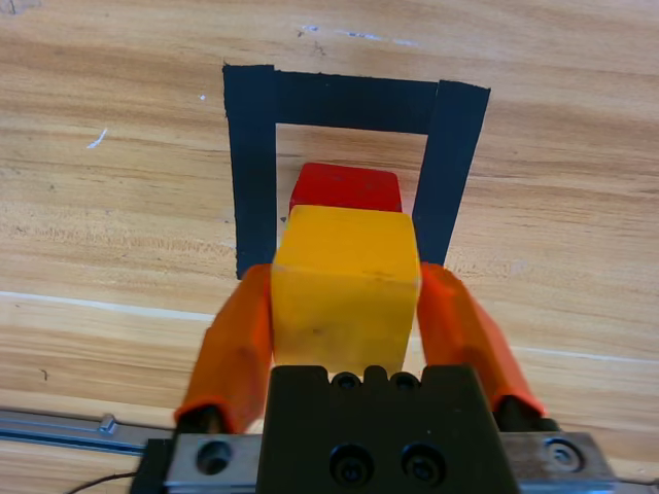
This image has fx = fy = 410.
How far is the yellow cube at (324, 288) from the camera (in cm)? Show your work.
Actual size ~ 3.9 cm
Opposite edges: (272, 284), (417, 296)
Size in pixels = sqrt((417 - 272)**2 + (296 - 284)**2) = 145 px
Distance from the camera = focal length * actual size / size in pixels = 410 * 3.9 / 145 = 11.0 cm
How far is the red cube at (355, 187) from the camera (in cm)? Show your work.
Actual size ~ 4.0 cm
Opposite edges: (294, 185), (398, 189)
Size in pixels = sqrt((398 - 294)**2 + (189 - 185)**2) = 104 px
Distance from the camera = focal length * actual size / size in pixels = 410 * 4.0 / 104 = 15.8 cm
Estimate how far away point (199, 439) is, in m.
0.078
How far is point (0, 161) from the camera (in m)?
0.185
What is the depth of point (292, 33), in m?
0.147
